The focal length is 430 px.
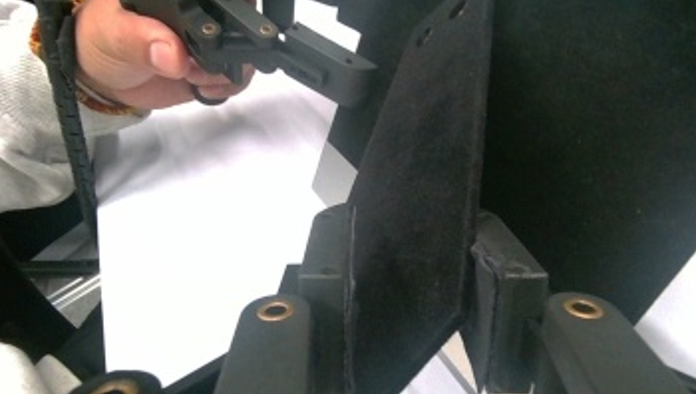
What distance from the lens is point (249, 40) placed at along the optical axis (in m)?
0.183

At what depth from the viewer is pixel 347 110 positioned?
0.665ft

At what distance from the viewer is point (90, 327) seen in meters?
0.340

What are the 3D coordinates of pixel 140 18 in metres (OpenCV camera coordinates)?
(-0.092, -0.079, 0.197)

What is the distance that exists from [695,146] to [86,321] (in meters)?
0.404

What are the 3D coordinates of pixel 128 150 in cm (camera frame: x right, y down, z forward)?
(-16.7, -3.5, 33.5)

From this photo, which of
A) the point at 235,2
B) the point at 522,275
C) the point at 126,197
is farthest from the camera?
the point at 126,197

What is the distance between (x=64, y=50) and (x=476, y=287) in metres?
0.257

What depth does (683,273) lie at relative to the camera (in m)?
0.143

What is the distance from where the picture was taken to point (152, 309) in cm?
21.8

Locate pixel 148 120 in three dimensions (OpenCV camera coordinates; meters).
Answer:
(-0.162, -0.062, 0.359)

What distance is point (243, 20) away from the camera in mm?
180

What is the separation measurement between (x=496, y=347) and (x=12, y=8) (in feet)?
1.068

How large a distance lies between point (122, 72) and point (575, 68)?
0.720ft

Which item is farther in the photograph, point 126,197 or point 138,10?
point 126,197

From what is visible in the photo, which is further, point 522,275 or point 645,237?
point 645,237

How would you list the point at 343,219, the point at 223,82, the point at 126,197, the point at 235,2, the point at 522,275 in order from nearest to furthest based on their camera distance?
the point at 522,275
the point at 343,219
the point at 235,2
the point at 223,82
the point at 126,197

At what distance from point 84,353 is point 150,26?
0.826 ft

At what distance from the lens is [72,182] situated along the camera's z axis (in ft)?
0.984

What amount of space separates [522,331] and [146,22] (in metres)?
0.199

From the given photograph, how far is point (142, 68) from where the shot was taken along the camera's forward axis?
8.96 inches

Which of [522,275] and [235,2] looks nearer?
[522,275]

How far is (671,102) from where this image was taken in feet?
0.337
